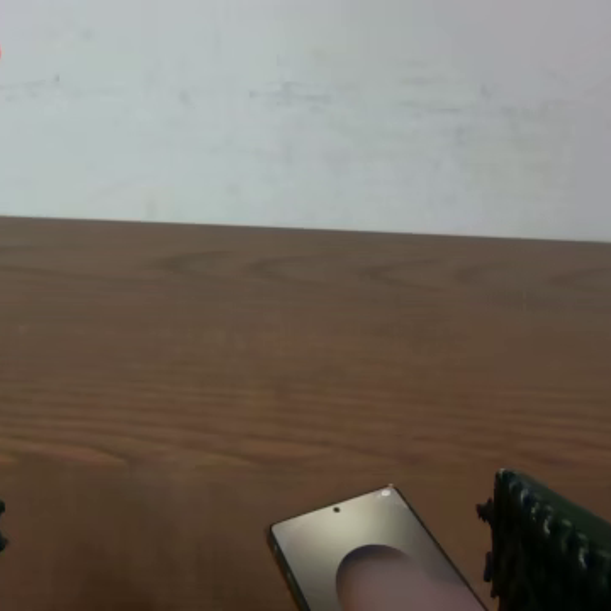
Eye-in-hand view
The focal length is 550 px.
Question: Tell me how to nudge the arm so it's aiming right at the phone. Report lengths in inches. A rough figure will do. Format: JSON Use signs: + is left and down.
Answer: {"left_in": -2, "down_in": 6}

Question: Suppose you drive the end effector forward by 2in. Would you still come up short of the phone? Format: JSON
Answer: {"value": true}

